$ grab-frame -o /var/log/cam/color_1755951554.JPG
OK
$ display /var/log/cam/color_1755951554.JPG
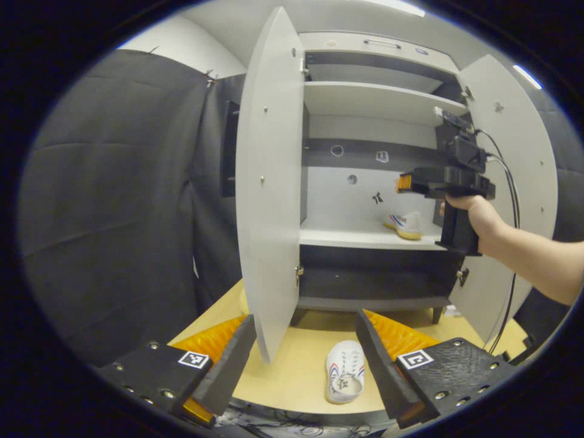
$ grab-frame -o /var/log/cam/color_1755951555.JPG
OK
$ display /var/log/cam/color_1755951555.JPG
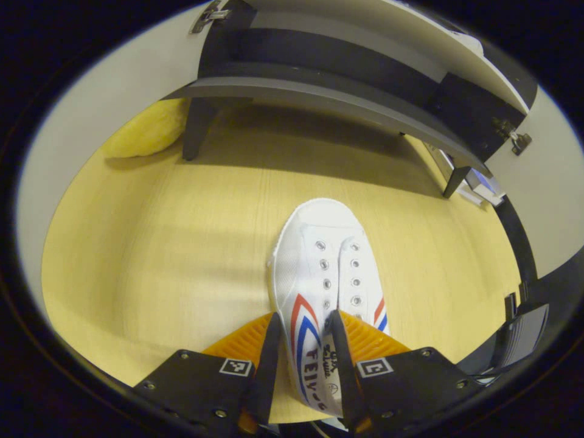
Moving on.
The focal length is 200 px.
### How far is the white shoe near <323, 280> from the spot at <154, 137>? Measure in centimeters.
27.2 centimeters

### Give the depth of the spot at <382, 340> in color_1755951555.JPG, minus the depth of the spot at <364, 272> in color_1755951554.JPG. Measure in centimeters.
-54.5 centimeters

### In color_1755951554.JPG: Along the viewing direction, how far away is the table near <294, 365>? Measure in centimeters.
35.0 centimeters

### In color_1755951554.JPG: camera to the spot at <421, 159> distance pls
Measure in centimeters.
55.5 centimeters

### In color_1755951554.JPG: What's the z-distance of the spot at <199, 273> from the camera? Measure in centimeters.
102.0 centimeters

